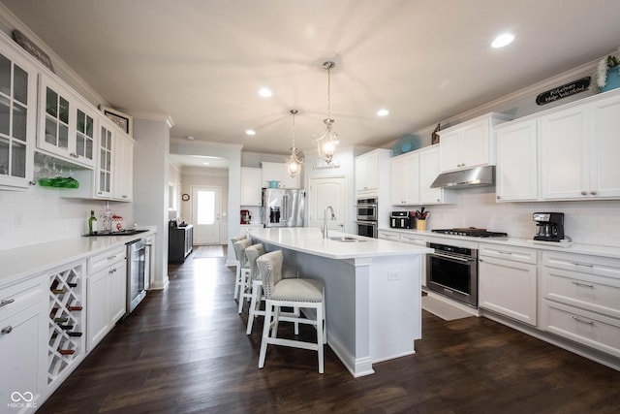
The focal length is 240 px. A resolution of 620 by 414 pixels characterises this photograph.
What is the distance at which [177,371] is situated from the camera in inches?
70.3

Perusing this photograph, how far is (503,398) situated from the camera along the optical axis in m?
1.56

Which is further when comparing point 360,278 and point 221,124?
point 221,124

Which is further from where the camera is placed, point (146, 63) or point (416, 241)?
point (416, 241)

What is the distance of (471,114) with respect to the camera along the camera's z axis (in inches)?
137

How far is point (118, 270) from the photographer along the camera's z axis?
2410 millimetres

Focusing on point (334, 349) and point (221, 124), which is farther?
point (221, 124)

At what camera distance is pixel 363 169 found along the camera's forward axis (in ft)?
16.3

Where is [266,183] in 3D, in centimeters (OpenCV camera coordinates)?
(-101, -54, 561)

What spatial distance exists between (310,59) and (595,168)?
107 inches

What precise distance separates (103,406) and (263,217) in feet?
14.7

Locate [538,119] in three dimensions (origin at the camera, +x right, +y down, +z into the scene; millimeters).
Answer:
(2355, -900, 2480)

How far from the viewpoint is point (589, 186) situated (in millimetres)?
2145

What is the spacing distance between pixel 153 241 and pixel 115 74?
2.23 metres

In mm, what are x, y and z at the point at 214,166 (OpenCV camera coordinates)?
(-2980, -1271, 7504)

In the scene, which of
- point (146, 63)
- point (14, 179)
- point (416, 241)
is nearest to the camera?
point (14, 179)

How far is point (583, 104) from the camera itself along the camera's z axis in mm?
2170

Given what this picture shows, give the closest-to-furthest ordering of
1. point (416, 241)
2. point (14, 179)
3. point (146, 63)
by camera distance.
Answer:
1. point (14, 179)
2. point (146, 63)
3. point (416, 241)

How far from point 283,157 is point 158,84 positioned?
3512 mm

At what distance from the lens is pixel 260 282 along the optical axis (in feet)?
7.51

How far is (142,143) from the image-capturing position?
3.61 m

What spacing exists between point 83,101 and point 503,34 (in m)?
3.76

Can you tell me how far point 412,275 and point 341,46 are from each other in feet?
6.73
